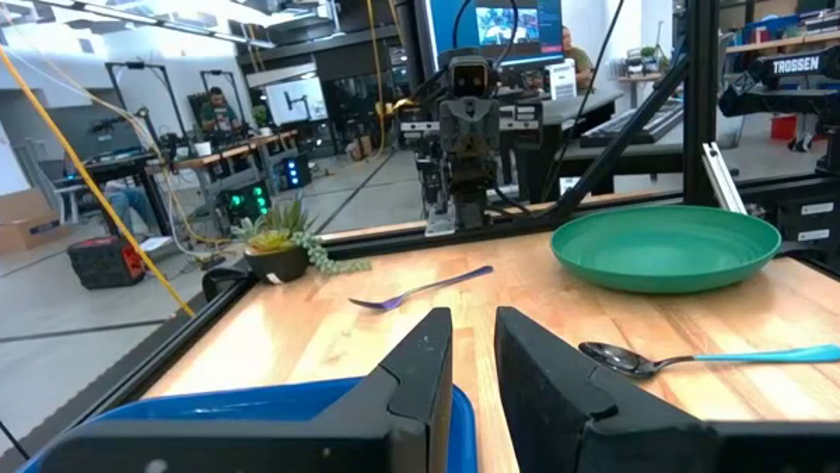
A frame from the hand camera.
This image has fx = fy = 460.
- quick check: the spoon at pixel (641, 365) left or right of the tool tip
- right
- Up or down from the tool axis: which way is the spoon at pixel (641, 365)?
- down
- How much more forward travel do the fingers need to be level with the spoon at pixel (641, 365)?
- 0.222 m
